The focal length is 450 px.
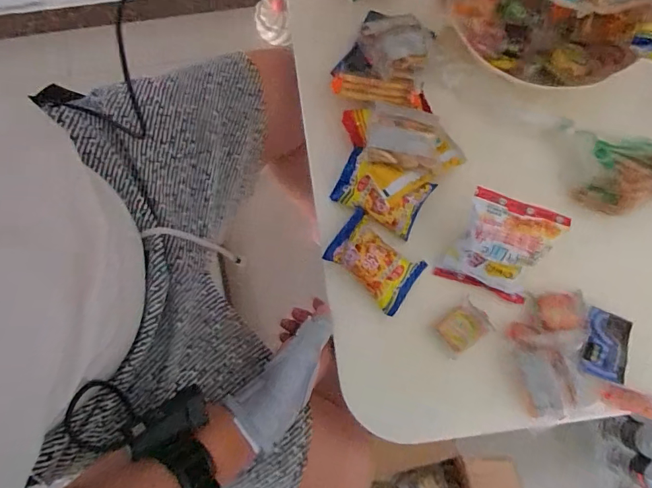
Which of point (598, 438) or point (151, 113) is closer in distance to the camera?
point (151, 113)

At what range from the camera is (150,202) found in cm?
50.7

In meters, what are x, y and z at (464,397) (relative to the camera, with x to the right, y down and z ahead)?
(0.146, 0.162, 0.474)

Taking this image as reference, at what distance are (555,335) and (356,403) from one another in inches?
8.74

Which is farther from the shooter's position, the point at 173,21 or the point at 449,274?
the point at 173,21

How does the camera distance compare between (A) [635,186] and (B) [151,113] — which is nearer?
(A) [635,186]

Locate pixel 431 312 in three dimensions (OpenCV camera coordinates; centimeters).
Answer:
(11.8, 7.7, 50.6)

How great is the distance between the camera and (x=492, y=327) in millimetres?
495

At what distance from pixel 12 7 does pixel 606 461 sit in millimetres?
1649

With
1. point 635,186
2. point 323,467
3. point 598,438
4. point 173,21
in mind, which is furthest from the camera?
point 173,21

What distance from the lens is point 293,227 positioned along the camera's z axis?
1.001 meters

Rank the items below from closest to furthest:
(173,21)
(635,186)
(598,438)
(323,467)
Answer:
(635,186) → (323,467) → (598,438) → (173,21)

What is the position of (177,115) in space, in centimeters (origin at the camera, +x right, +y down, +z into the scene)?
(-18.0, -15.5, 54.6)

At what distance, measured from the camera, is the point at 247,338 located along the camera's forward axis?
1.826 feet

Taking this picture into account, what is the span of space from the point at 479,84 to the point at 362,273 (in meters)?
0.270

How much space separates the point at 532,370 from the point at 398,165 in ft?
0.842

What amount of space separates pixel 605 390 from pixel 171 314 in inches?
18.56

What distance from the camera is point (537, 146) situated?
0.531 metres

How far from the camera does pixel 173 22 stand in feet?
3.679

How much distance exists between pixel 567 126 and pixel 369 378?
0.366 metres

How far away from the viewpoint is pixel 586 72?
0.516 metres

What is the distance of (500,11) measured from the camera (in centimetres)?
56.8

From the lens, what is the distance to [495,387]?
472 millimetres
